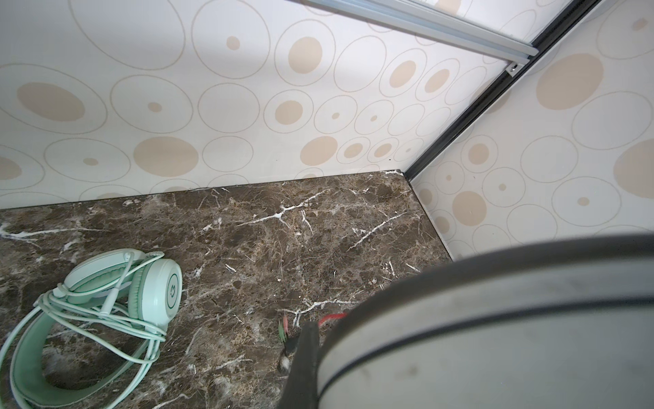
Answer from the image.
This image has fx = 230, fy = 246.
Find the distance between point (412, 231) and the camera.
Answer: approx. 72.0 cm
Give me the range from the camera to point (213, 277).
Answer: approx. 46.0 cm
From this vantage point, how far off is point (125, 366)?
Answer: approx. 33.4 cm
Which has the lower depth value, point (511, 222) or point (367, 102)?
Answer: point (367, 102)
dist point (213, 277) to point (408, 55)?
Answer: approx. 56.0 cm
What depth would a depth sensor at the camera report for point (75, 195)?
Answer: approx. 43.1 cm
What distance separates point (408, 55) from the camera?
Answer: approx. 44.3 cm
